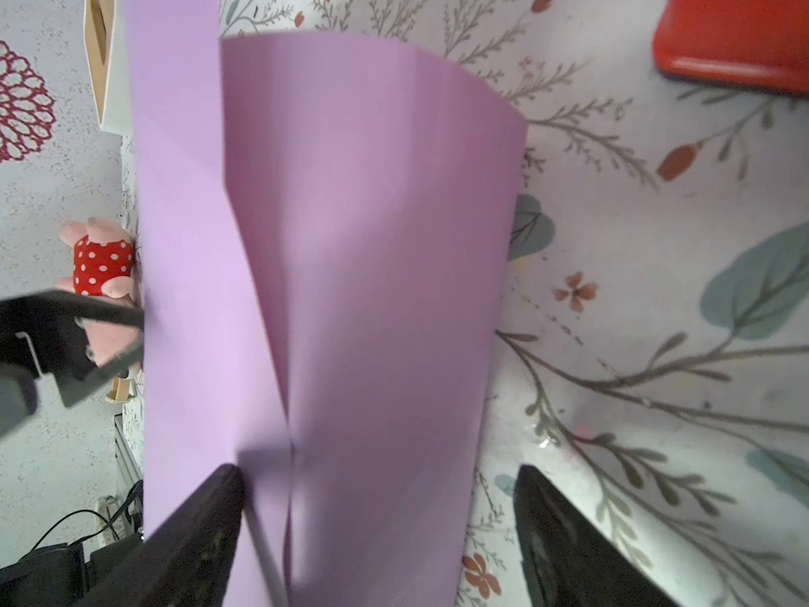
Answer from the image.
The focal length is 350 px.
1. How far must you still advance to be level with the wrapping paper at (332, 176)?
About 0.005 metres.
2. State the lateral offset of the wrapping paper at (332, 176) with respect to the gripper tips.
Should be 0.009 metres left.
3. How far is the wrapping paper at (332, 176) displaced vertically from the end effector's aim, in the end effector frame?
Approximately 0.076 metres up.
